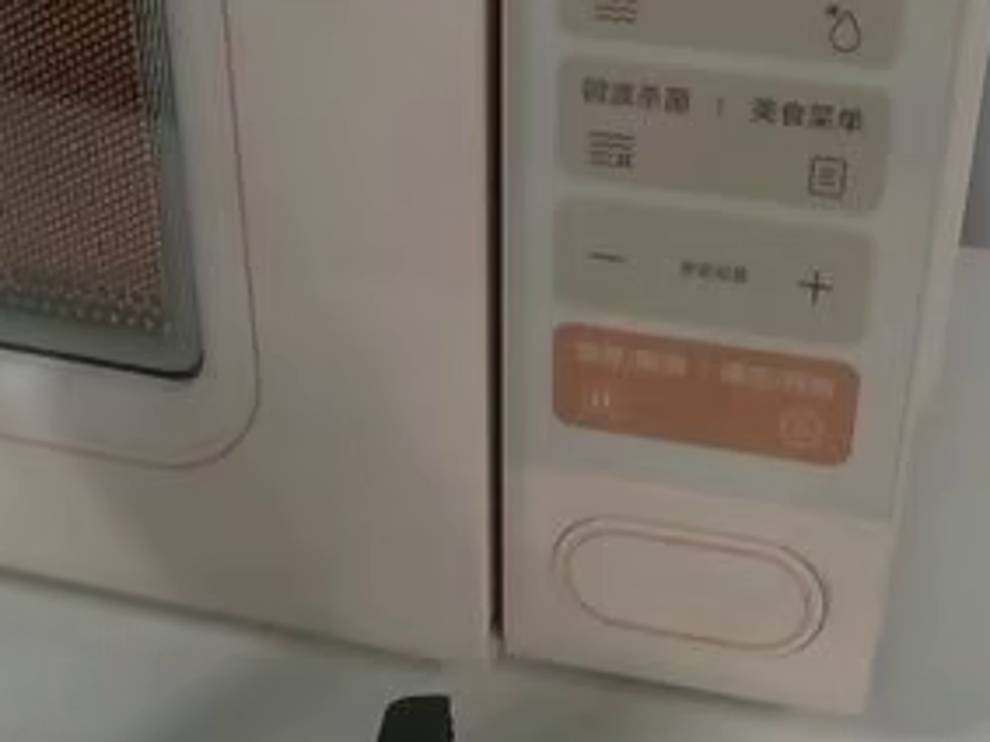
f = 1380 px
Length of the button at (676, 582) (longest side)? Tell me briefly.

Approximately 0.056 m.

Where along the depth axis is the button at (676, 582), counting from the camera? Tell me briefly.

Depth: 0.284 m.

